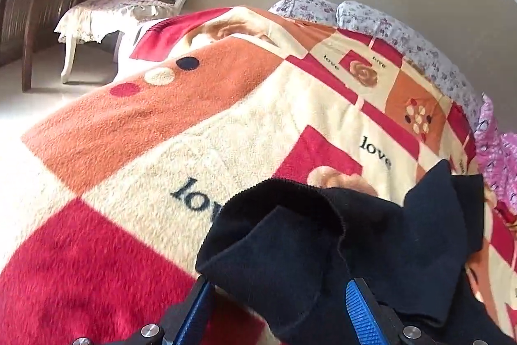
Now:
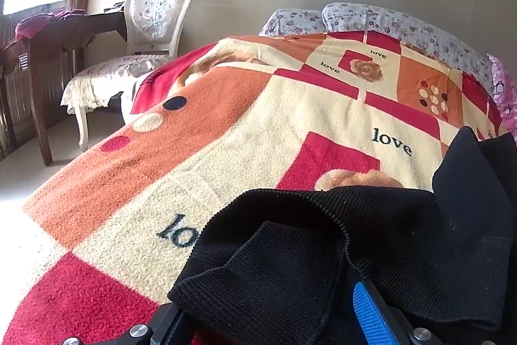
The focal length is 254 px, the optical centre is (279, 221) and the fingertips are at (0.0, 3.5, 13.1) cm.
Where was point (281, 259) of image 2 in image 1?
[286, 241]
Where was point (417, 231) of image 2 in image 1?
[386, 238]
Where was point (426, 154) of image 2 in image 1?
[402, 171]
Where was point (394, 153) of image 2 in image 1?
[376, 163]
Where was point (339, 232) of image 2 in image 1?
[338, 228]
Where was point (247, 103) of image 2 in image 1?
[256, 82]
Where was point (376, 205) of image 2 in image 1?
[362, 209]
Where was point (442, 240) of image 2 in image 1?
[404, 249]
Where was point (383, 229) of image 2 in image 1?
[364, 230]
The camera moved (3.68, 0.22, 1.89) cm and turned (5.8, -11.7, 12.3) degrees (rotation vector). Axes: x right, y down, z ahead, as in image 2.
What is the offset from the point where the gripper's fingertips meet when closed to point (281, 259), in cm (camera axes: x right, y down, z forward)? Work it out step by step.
In image 1: (286, 241)
Lens distortion: small
Without the rotation = (286, 241) rotated by (-5.8, 11.7, -12.3) degrees = (346, 260)
Parallax in x = 346 - 281 = 65 px
Pixels from centre = 346 - 279 = 67 px
Depth = (focal length * move right - pixels from centre * move ahead) / parallax = (254 * 3.68 - 67 * 1.89) / 65 = (934.72 - 126.63) / 65 = 808.09 / 65 = 12.4 cm
Right of the camera = (x - centre x) * depth / focal length = (281 - 279) * 12.4 / 254 = 0.1 cm
Down from the camera = (y - centre y) * depth / focal length = (259 - 221) * 12.4 / 254 = 1.9 cm
Offset = (right, down, depth) - fingertips = (0.1, 1.9, 12.4) - (0.0, 3.5, 13.1) = (0.1, -1.6, -0.7) cm
Between the fingers? maybe
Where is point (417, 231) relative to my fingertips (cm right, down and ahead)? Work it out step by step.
In image 1: (386, 238)
Lens distortion: too large to triangulate
Estimated depth: about 15.0 cm
Right of the camera: about 9.1 cm
Down from the camera: about 0.7 cm
Offset = (right, down, depth) - fingertips = (9.1, 0.7, 15.0) - (0.0, 3.5, 13.1) = (9.1, -2.8, 1.9) cm
Between the fingers? no
